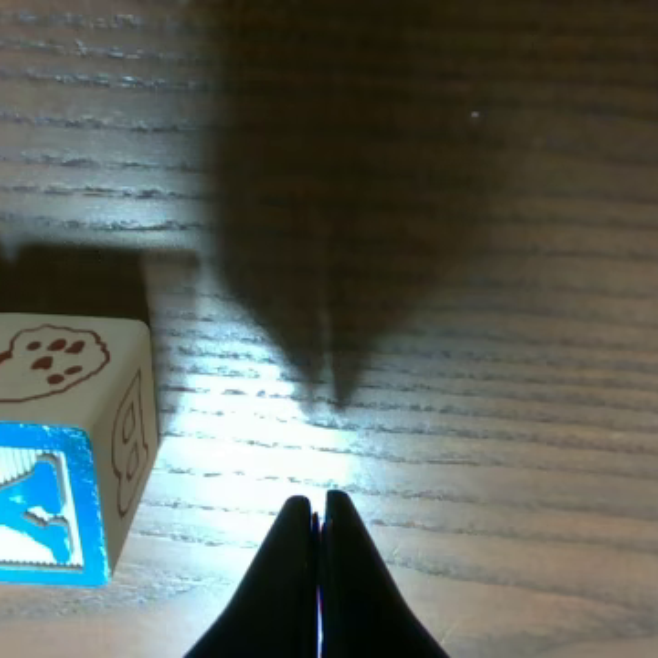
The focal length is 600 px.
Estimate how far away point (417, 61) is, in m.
0.082
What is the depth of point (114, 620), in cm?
13.5
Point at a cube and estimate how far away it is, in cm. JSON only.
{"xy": [10, 437], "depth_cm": 7.5}
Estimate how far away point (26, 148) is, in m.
0.088
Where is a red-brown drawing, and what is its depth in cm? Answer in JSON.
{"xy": [53, 355], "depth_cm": 8.8}
